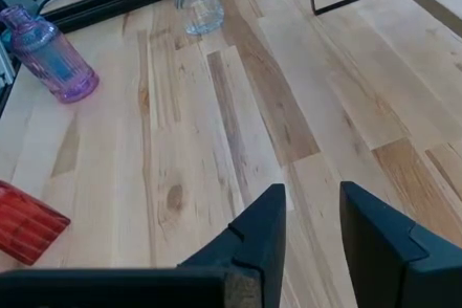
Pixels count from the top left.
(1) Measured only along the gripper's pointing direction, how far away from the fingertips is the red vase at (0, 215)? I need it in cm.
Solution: Approximately 15.7 cm.
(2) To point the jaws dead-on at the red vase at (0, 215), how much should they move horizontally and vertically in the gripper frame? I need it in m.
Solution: 0.257 m left and 0.111 m down.
